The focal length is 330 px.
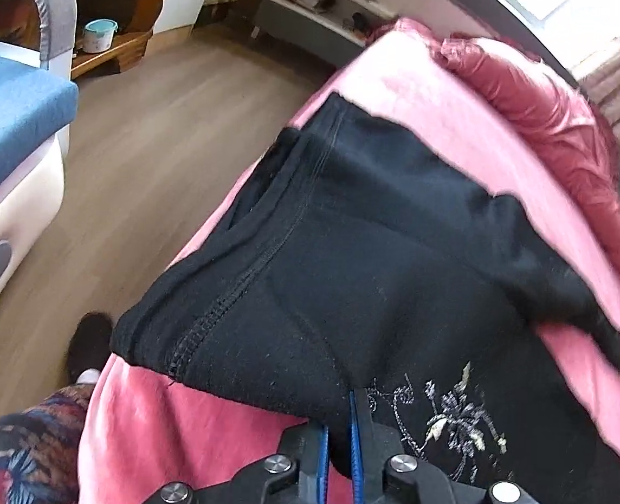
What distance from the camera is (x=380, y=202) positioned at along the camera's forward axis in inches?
8.72

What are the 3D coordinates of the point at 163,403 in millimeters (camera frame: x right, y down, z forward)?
(-65, 63, 124)

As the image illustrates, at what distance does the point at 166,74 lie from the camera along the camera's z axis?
97.8 centimetres

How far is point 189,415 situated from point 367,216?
15.5 centimetres

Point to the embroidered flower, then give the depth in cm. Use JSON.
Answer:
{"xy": [454, 418], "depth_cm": 15.8}

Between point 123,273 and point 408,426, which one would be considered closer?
point 408,426

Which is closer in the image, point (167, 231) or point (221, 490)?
point (221, 490)

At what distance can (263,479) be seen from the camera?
0.201ft

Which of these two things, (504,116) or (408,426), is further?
(504,116)

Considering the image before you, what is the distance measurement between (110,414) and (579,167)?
1.36 metres

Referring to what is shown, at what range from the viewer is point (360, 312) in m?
0.16

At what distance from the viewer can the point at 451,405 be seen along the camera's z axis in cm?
16.2

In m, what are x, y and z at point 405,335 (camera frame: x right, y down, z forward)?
(0.051, 0.044, 0.170)

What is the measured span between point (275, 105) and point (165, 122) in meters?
0.42

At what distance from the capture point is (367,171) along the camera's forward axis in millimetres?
228

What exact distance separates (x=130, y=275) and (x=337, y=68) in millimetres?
1251

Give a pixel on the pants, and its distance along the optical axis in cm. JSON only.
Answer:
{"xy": [400, 277], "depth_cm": 18.9}

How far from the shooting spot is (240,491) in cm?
5.7

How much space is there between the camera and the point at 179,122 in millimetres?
881
